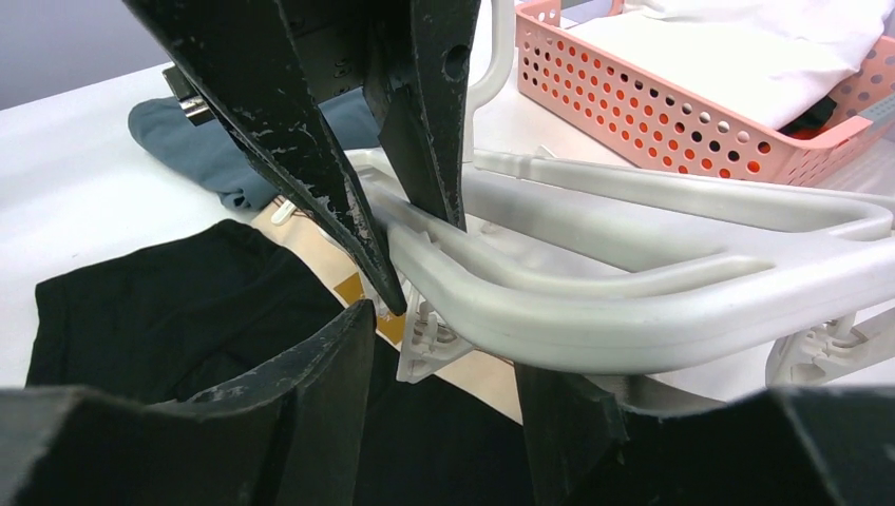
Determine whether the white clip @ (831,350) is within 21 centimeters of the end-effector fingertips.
yes

